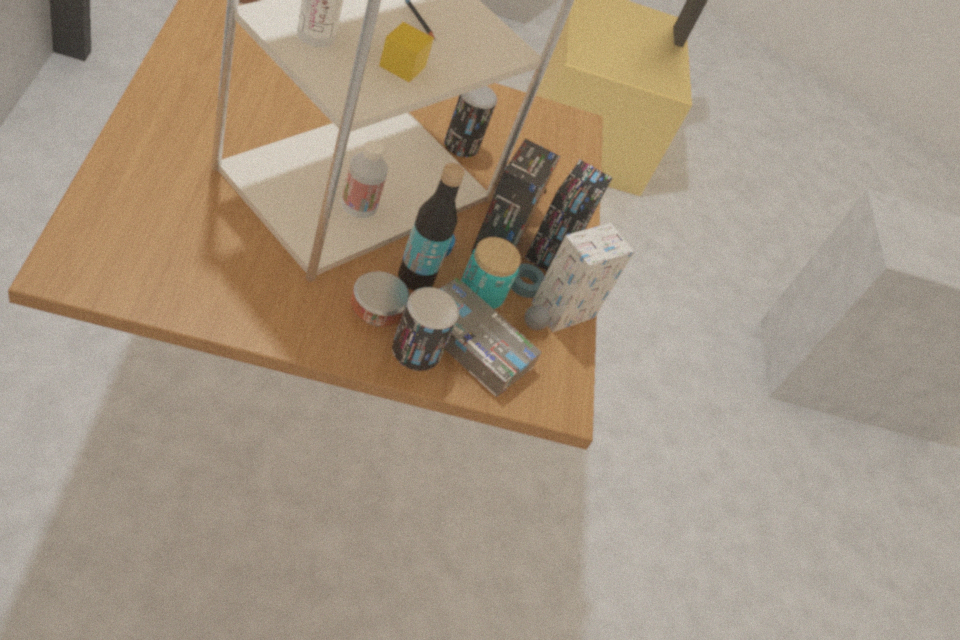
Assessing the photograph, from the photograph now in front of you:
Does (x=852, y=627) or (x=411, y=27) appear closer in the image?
(x=411, y=27)

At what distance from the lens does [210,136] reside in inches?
61.85

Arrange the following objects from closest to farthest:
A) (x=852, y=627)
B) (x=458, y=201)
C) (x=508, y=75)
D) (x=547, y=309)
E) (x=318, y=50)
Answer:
(x=318, y=50) < (x=508, y=75) < (x=547, y=309) < (x=458, y=201) < (x=852, y=627)

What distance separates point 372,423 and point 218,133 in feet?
3.343

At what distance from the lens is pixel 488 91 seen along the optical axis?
5.433ft

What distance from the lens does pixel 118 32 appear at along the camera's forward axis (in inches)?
115.60

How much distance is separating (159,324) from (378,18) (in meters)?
0.537

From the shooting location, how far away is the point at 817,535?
2.495 metres

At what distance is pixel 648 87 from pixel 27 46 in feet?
5.749

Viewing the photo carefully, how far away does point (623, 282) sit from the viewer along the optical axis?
288.2cm

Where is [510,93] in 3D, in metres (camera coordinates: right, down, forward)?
(0.060, -0.445, 1.878)

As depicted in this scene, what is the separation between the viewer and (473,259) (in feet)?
4.778

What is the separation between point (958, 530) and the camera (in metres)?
2.645

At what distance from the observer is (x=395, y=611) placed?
2045 mm

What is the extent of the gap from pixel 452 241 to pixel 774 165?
228.8 centimetres

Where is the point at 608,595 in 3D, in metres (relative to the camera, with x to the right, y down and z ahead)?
(0.297, 0.637, 2.213)

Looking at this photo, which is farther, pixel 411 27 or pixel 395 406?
pixel 395 406
